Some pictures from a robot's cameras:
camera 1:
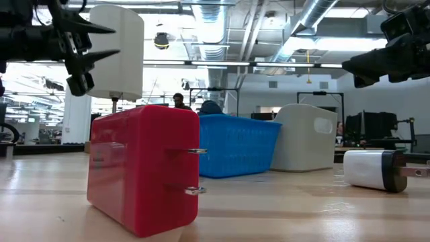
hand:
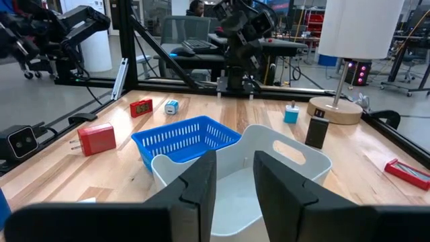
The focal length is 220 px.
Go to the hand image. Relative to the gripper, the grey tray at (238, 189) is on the right.
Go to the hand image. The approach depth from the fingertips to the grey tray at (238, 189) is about 178 mm.
